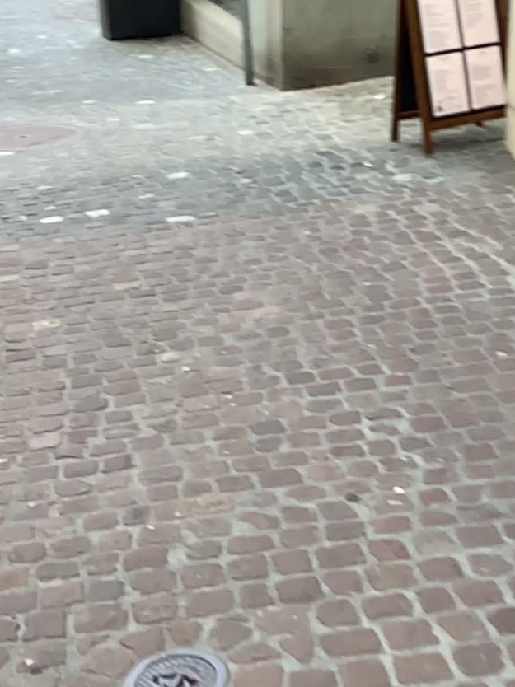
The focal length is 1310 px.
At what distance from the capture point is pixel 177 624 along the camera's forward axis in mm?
2732

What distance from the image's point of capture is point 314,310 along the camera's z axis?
176 inches

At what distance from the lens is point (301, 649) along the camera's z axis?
2613 mm

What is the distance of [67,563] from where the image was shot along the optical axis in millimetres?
2991

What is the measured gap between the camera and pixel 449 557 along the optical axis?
114 inches

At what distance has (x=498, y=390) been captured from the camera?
3.72 metres

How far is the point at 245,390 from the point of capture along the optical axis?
3.85m

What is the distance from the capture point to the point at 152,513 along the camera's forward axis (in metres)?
3.18
